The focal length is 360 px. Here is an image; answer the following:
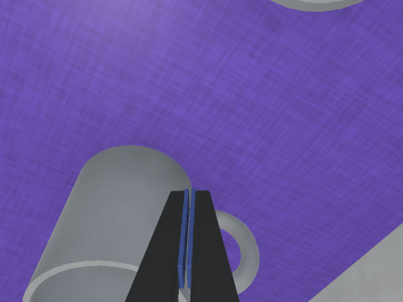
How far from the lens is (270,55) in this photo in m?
0.185

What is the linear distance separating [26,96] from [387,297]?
0.639m

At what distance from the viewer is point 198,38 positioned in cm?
18.0

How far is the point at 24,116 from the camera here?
0.667ft

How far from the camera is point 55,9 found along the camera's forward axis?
0.173 metres

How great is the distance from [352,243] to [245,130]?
0.415ft

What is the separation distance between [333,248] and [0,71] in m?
0.243

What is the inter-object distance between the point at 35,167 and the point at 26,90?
5.1cm

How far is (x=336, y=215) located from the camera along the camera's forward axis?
246 mm

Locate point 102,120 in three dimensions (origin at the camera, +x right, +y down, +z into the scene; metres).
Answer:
(-0.055, -0.017, 0.205)

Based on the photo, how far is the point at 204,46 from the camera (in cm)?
18.2

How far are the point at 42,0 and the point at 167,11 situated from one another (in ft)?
0.191

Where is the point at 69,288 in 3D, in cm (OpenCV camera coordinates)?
(-7.0, 7.4, 19.5)

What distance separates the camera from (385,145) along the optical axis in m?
0.215

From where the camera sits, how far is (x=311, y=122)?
206 millimetres

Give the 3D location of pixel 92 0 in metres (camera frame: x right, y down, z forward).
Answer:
(-0.051, -0.070, 0.171)

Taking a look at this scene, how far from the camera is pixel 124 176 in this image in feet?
0.618
